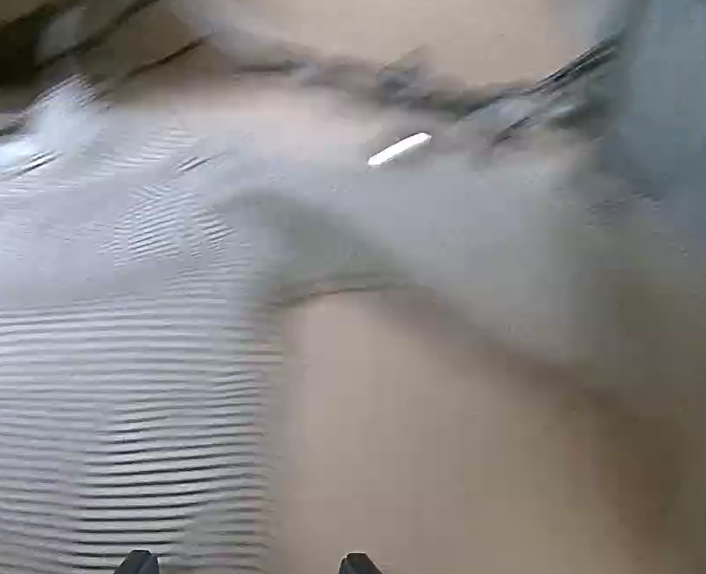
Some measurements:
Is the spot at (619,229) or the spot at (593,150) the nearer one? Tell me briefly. the spot at (619,229)
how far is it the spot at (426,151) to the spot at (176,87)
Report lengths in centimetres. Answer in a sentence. The distance is about 18.7 cm.
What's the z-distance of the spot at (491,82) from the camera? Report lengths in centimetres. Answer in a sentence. Its depth is about 47.6 cm.
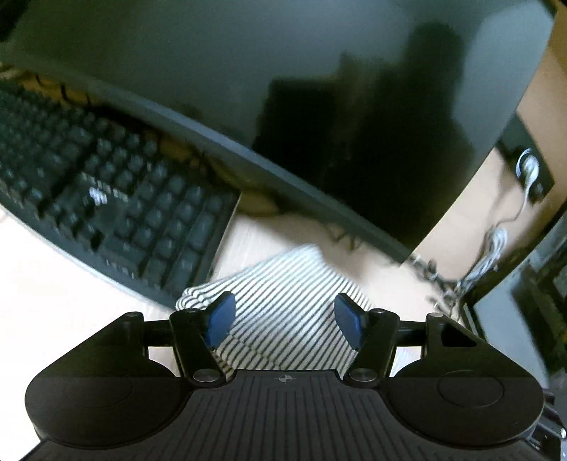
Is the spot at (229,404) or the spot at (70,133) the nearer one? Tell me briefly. the spot at (229,404)
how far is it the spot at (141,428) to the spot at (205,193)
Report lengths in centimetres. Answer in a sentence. The distance is about 20.7 cm.
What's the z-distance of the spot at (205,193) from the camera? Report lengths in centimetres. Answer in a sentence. Its depth is about 22.6 cm.
